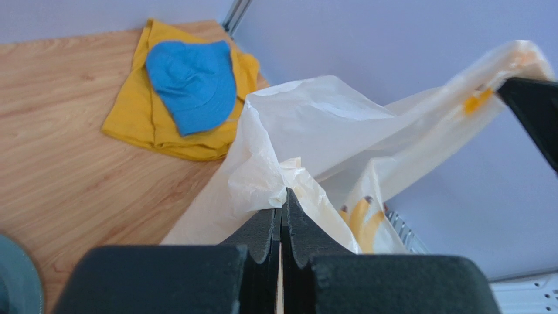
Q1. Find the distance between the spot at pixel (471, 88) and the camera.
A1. approx. 231 mm

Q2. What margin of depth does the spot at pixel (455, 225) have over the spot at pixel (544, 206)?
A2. approx. 132 mm

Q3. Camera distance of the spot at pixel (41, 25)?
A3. approx. 448 mm

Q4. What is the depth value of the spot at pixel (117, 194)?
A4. approx. 421 mm

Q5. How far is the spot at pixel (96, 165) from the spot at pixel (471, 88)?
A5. approx. 481 mm

